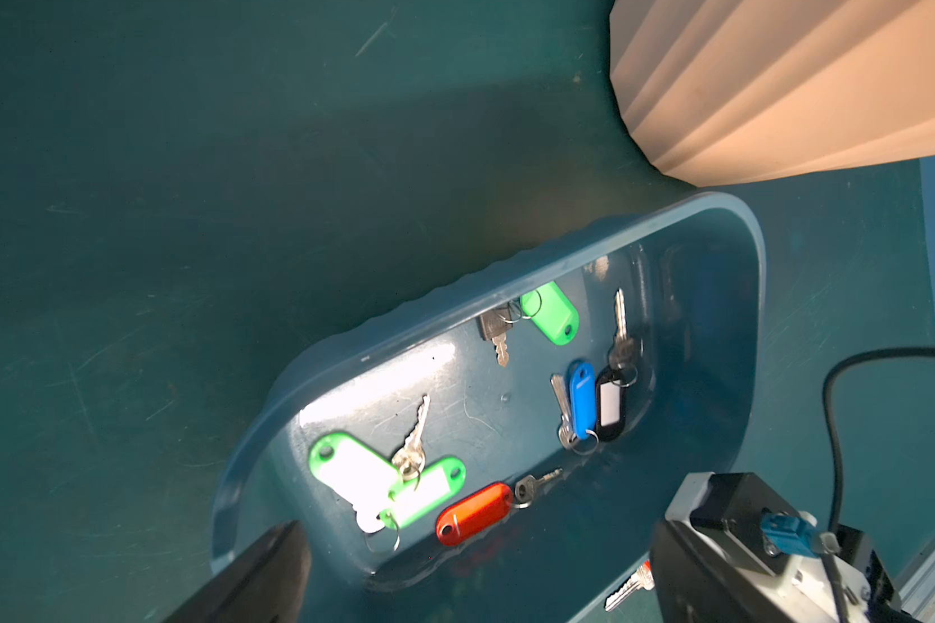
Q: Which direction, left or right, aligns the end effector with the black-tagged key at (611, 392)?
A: Right
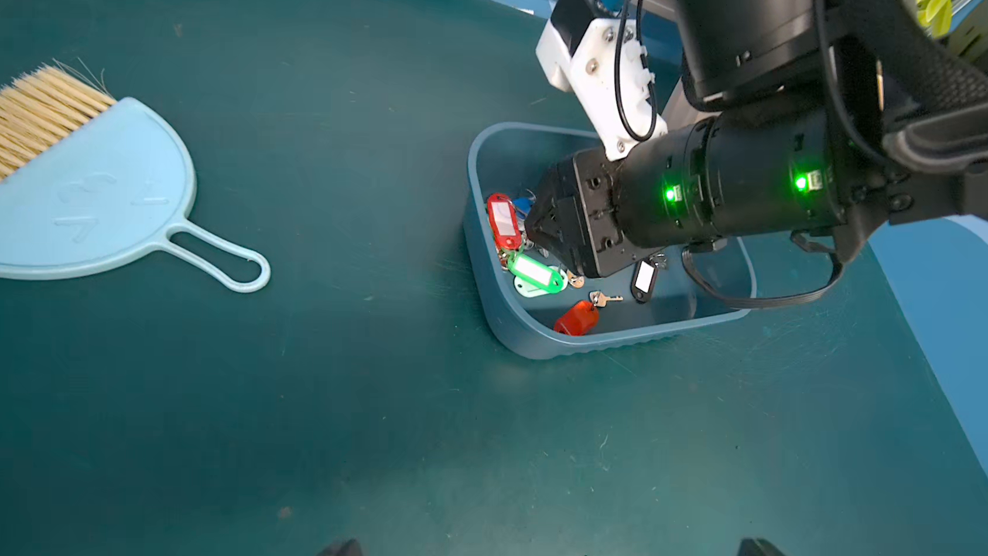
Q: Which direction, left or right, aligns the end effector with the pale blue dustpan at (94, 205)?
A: Left
